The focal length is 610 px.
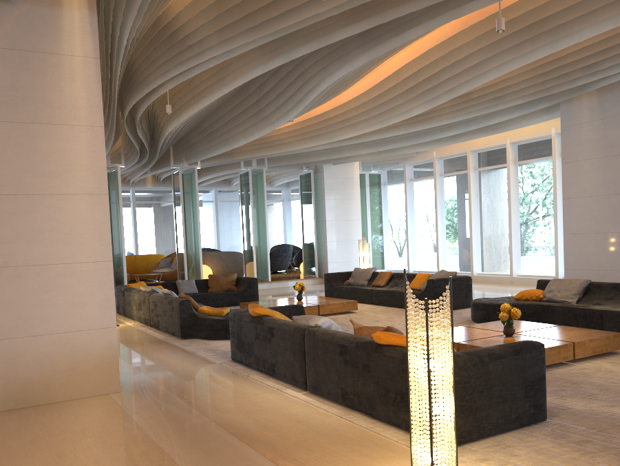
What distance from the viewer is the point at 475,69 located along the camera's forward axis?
8.76 meters

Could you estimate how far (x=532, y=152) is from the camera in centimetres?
1460

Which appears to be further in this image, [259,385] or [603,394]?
[259,385]

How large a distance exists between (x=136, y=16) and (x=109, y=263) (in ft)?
8.33

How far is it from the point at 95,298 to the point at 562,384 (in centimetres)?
429

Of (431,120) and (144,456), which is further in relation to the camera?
(431,120)

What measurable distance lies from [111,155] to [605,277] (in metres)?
12.9

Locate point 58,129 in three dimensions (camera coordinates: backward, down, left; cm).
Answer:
(-564, -92, 226)

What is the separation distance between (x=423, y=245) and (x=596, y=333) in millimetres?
11970

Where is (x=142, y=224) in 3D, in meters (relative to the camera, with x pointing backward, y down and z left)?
(-23.12, -0.31, 6.27)

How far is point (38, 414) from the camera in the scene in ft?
16.9

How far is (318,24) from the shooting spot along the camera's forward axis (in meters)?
6.83

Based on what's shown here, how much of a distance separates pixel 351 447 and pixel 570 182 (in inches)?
324

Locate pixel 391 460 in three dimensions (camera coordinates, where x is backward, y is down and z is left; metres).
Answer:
(-3.65, 1.39, -0.50)

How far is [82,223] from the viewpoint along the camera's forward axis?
5700 mm

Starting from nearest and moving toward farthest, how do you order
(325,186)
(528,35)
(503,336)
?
(503,336) → (528,35) → (325,186)

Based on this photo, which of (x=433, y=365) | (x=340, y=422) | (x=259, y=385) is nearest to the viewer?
(x=433, y=365)

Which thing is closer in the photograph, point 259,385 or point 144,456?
point 144,456

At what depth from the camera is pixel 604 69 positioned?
345 inches

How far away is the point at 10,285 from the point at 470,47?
247 inches

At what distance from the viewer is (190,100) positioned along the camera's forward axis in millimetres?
10082

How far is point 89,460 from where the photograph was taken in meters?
3.95

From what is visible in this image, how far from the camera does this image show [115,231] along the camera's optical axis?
16.0 meters
